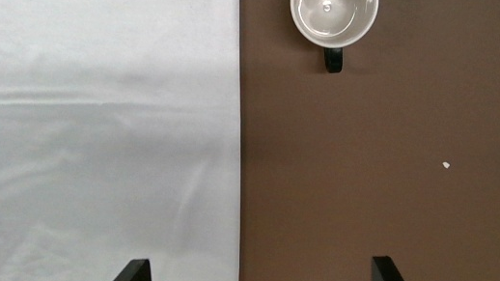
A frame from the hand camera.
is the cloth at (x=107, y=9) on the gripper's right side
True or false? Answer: False
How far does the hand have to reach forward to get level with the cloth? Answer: Still 347 millimeters.
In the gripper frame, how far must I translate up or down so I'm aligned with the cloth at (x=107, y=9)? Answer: Move the gripper 176 millimeters up.
